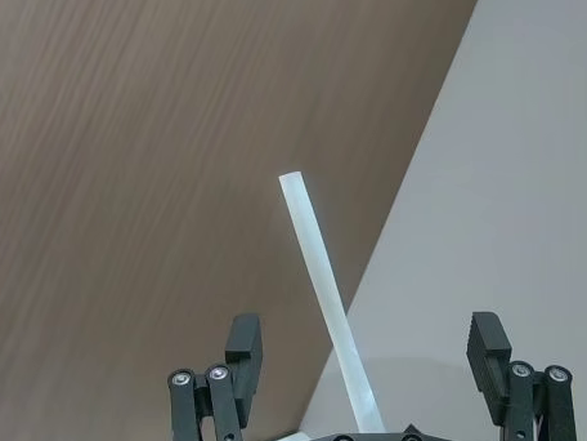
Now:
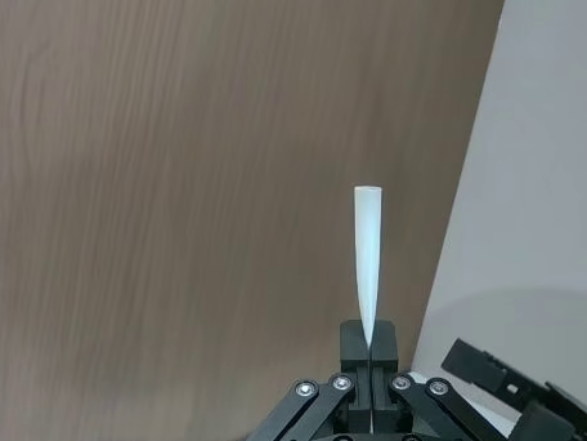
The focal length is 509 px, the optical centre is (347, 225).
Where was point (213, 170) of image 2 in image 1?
[133, 199]
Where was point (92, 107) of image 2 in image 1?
[6, 107]
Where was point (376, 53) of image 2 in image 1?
[322, 108]
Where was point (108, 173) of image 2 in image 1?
[10, 185]
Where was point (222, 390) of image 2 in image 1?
out of view
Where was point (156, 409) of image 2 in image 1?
out of view
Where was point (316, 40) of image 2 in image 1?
[267, 84]
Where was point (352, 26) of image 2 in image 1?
[304, 77]
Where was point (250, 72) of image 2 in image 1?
[194, 103]
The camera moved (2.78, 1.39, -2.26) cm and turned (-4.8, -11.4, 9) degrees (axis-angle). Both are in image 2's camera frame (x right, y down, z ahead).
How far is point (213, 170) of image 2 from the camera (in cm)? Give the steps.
Match in image 1: (133, 199)
Lens distortion: small
Without the rotation = (133, 199) rotated by (4.8, 11.4, -9) degrees = (239, 183)
Shift in x = 239 - 213 = 26 px
Pixels from centre = 239 - 347 = -108 px
Depth = (focal length * move right - pixels from centre * move ahead) / shift = (509 * 2.78 - (-108) * (-2.26)) / 26 = (1415.02 - 244.08) / 26 = 1170.94 / 26 = 45.0 cm
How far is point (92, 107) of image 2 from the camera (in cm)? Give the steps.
Match in image 1: (6, 107)
Lens distortion: small
Without the rotation = (6, 107) rotated by (4.8, 11.4, -9) degrees = (117, 119)
Shift in x = 117 - 92 = 25 px
Pixels from centre = 117 - 347 = -230 px
Depth = (focal length * move right - pixels from centre * move ahead) / shift = (509 * 2.78 - (-230) * (-2.26)) / 25 = (1415.02 - 519.8) / 25 = 895.22 / 25 = 35.8 cm
